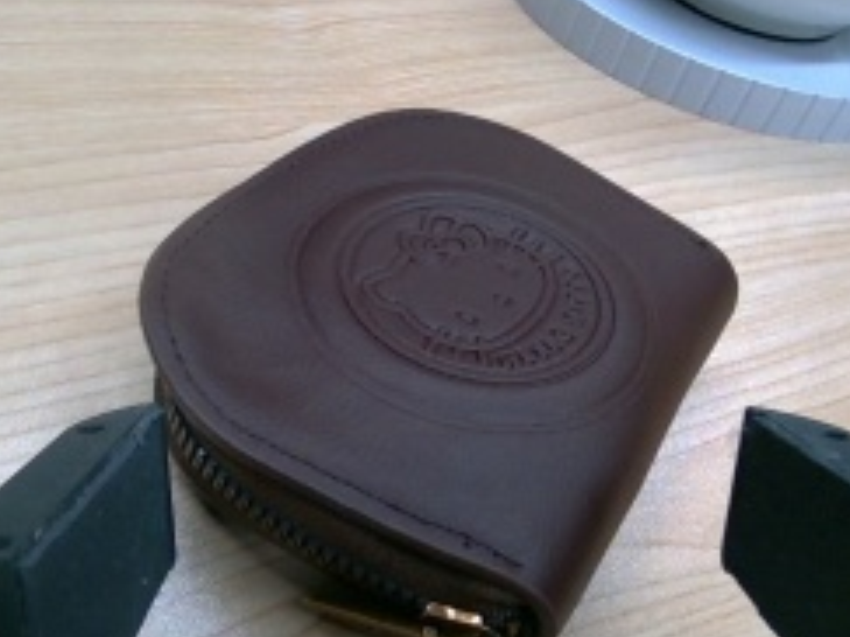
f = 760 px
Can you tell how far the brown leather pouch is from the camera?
Approximately 126 mm

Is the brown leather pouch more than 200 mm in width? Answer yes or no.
No

